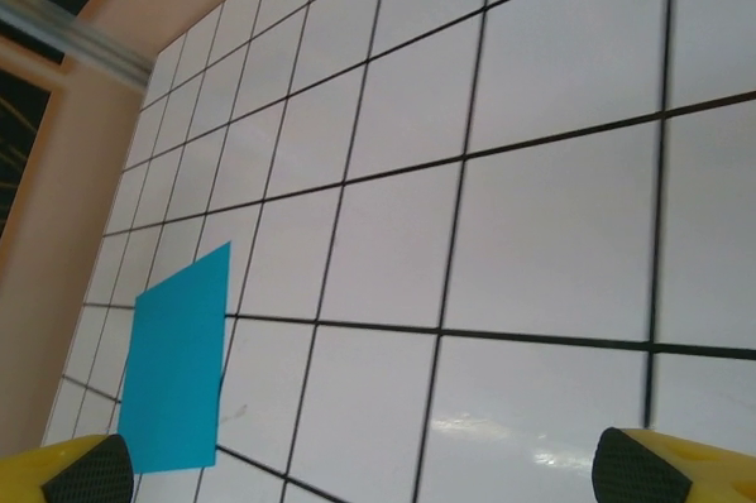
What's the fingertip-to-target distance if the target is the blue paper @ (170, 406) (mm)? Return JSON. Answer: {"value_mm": 396}
